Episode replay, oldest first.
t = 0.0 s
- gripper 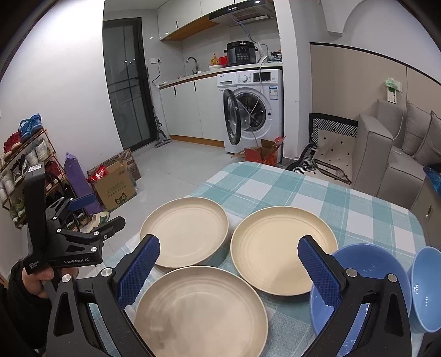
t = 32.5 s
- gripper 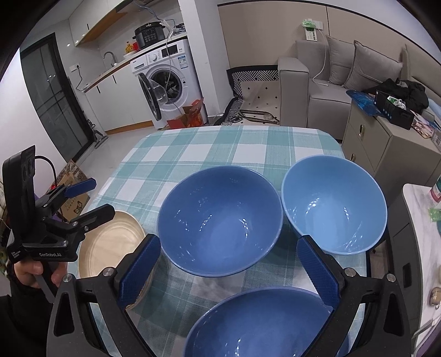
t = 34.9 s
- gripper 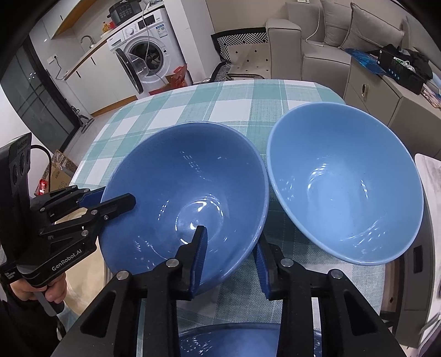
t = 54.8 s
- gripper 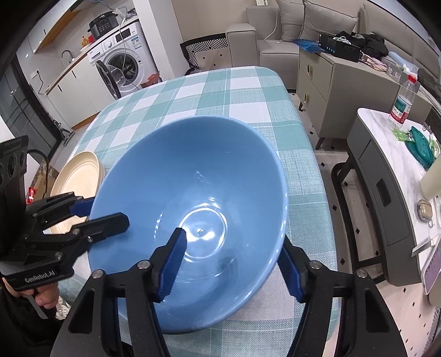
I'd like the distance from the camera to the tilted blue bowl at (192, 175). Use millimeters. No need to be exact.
173 mm
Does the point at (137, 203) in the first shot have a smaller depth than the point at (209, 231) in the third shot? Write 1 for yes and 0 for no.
0
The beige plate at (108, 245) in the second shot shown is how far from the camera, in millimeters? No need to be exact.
282 mm
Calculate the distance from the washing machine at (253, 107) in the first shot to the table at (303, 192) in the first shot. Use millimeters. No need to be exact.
1131 mm
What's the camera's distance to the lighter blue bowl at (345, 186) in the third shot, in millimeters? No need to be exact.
170 mm
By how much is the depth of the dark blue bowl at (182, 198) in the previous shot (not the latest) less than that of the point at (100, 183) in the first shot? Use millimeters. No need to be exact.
807 mm
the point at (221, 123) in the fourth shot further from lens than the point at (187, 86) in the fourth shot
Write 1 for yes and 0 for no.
0
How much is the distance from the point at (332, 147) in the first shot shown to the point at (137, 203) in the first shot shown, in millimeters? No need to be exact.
1968 mm
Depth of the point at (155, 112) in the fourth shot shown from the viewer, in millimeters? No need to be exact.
365 mm
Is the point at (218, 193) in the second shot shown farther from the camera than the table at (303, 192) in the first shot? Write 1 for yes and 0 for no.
0
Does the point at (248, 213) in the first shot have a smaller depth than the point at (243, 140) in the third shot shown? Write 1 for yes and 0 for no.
0
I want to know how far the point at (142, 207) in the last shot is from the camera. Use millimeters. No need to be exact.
162 mm
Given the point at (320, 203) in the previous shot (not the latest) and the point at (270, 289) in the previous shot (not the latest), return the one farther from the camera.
the point at (320, 203) in the previous shot (not the latest)
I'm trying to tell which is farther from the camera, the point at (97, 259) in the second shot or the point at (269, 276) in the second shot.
the point at (97, 259) in the second shot
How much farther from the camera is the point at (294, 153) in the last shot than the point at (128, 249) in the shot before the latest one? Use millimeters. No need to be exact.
98 mm
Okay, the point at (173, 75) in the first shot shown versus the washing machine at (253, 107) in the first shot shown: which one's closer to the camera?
the washing machine at (253, 107) in the first shot shown
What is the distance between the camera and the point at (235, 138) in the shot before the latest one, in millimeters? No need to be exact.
148 mm
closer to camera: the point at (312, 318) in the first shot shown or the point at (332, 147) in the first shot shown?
the point at (312, 318) in the first shot shown
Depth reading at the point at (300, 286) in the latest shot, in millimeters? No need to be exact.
64 mm
